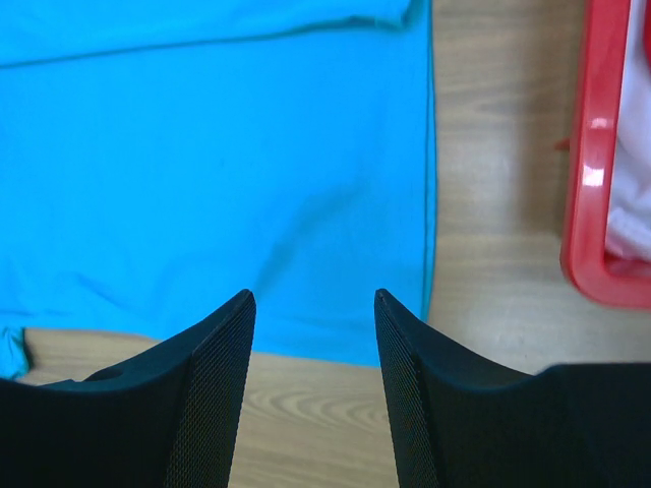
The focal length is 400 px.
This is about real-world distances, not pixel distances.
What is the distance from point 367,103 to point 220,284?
16.9cm

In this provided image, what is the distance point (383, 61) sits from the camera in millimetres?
251

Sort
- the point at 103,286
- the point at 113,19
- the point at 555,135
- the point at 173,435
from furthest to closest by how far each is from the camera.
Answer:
the point at 103,286 → the point at 113,19 → the point at 555,135 → the point at 173,435

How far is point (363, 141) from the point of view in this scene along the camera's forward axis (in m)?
0.261

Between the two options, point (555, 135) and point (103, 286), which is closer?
point (555, 135)

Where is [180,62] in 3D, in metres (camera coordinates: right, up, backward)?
(-0.108, 0.134, -0.288)

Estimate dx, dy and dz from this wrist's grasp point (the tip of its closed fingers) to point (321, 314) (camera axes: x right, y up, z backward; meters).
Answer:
(0.001, -0.029, -0.137)

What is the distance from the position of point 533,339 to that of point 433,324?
0.061m

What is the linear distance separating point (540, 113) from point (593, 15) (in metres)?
0.082

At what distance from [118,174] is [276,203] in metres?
0.136

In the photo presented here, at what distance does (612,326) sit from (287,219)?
215 mm

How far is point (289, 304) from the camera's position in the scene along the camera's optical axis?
29.2 centimetres

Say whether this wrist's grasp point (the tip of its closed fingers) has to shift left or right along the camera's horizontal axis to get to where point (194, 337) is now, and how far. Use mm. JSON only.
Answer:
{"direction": "left", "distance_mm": 27}

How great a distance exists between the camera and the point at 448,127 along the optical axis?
9.75 inches

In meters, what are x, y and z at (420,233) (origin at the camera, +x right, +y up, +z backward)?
(0.060, 0.008, -0.259)

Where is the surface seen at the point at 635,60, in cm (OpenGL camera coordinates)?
(14.2, 8.6, -18.3)

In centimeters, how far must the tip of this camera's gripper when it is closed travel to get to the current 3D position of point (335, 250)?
13.0

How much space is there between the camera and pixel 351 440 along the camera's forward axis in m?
0.293

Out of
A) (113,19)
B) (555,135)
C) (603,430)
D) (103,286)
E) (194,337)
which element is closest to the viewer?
(603,430)

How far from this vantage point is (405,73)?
0.248 meters

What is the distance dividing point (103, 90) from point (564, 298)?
36.1 cm

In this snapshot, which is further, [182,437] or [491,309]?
[491,309]

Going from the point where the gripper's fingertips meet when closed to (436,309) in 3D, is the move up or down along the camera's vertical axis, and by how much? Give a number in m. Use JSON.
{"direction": "down", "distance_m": 0.022}

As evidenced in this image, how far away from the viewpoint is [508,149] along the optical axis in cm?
24.0

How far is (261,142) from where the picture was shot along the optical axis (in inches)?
11.02

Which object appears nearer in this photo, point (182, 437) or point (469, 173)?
point (182, 437)

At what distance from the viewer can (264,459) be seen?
0.315m
